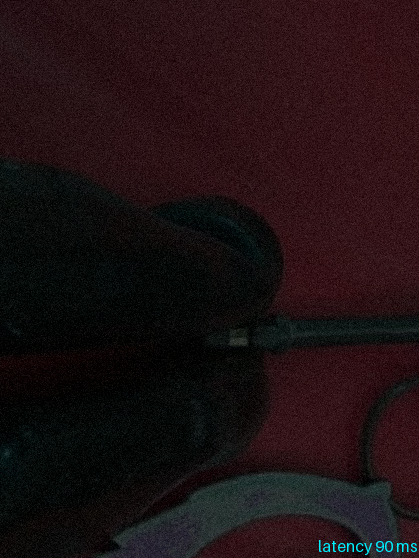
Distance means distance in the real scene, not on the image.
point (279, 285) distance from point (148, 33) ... 4.9 centimetres.
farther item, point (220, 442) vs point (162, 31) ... Point (162, 31).
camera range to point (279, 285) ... 10.7 centimetres.
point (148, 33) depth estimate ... 11.5 centimetres.
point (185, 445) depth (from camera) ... 6.9 centimetres.
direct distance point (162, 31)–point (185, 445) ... 7.7 centimetres.
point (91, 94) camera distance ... 11.0 centimetres.
